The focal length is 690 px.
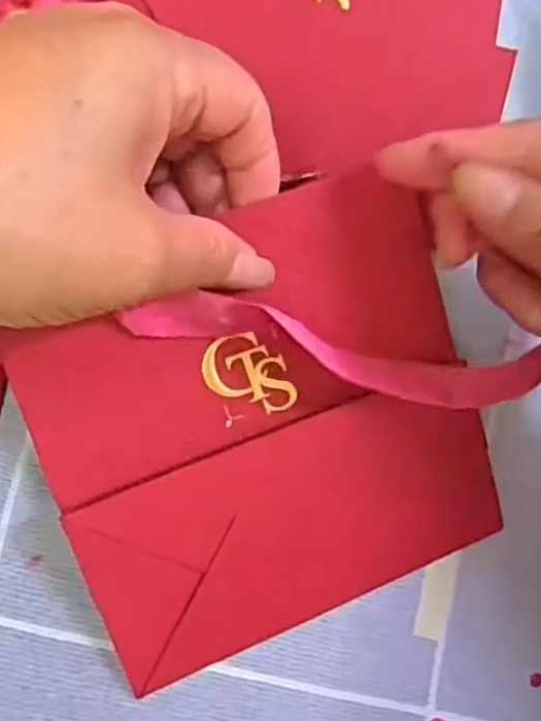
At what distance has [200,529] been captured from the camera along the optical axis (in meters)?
0.218

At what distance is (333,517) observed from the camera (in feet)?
0.765

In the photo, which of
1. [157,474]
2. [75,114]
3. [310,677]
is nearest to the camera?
[75,114]

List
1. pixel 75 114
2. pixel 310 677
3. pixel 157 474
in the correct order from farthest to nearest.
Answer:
pixel 310 677 → pixel 157 474 → pixel 75 114

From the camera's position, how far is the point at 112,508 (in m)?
0.210

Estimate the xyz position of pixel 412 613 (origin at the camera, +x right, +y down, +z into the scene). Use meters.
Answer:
(0.051, 0.090, 0.246)

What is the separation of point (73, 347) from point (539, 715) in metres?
0.210

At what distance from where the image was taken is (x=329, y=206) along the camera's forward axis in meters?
0.221

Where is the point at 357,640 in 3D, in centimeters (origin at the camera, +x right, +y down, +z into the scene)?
(3.0, 9.8, 24.2)

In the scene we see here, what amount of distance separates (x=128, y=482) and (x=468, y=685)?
0.145 metres

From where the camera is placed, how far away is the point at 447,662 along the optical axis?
24.8 cm

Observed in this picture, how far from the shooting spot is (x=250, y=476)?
22.4cm

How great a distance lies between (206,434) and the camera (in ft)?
0.720

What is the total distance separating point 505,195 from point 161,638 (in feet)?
0.558

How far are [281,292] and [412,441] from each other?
0.069 meters

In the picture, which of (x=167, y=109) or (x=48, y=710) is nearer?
(x=167, y=109)

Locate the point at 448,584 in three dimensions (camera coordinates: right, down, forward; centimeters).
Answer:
(6.4, 8.1, 24.8)

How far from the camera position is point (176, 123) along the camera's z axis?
0.165 metres

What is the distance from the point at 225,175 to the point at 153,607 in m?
0.136

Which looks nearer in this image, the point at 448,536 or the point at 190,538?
the point at 190,538

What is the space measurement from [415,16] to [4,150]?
173mm

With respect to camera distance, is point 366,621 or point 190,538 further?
point 366,621

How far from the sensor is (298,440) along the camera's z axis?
0.745 feet
